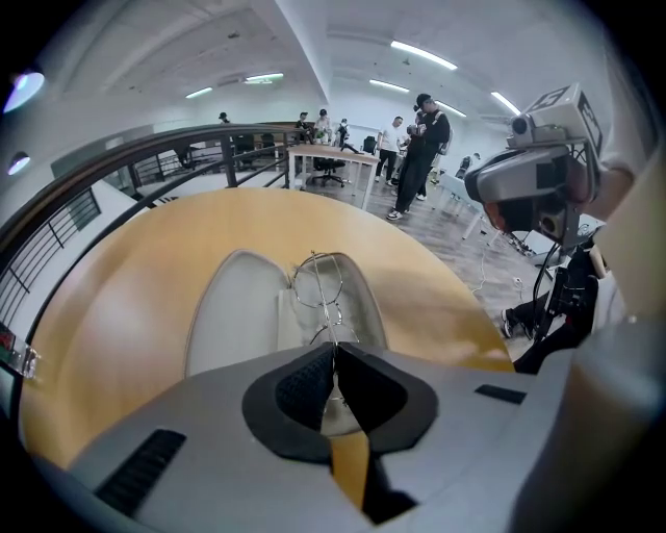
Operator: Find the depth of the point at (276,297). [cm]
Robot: 15.2 cm.
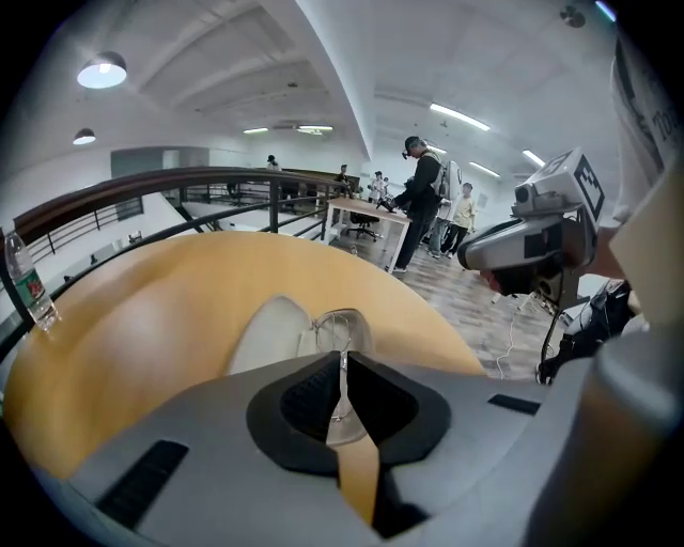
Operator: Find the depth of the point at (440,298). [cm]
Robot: 178.6 cm.
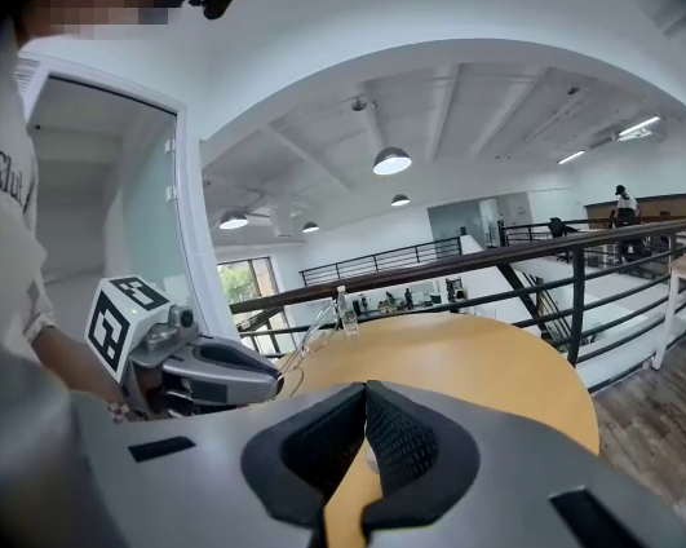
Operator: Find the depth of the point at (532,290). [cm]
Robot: 69.6 cm.
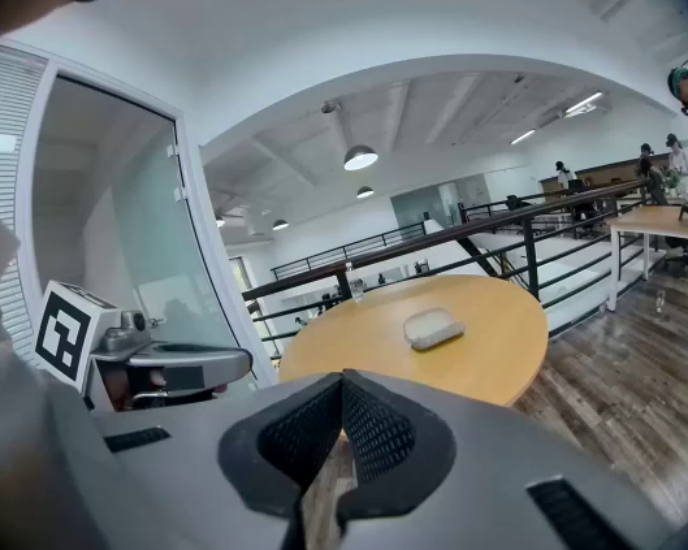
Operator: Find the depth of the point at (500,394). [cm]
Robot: 29.0 cm.
